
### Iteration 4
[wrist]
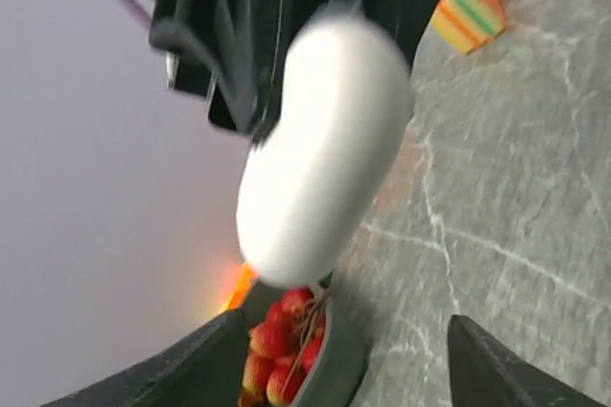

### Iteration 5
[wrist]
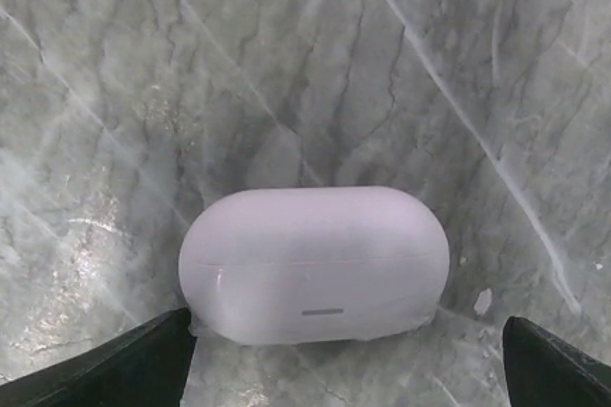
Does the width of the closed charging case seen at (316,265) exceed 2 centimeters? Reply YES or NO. YES
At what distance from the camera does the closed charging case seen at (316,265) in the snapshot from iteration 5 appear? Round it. About 13 centimeters.
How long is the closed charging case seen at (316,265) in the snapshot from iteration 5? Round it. It comes to about 7 centimeters.
